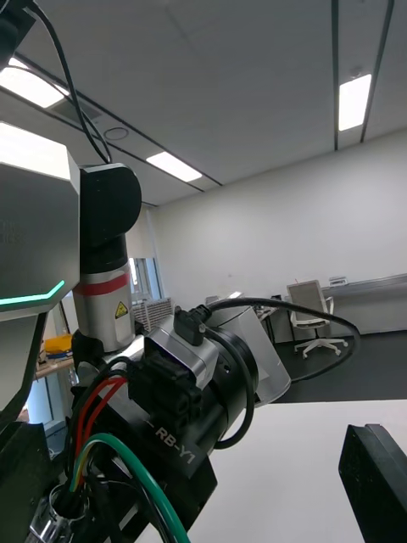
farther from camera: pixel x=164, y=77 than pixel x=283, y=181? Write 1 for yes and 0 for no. 0
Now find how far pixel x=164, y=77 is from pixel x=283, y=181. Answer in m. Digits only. 2.89
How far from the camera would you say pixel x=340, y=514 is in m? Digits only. 0.55
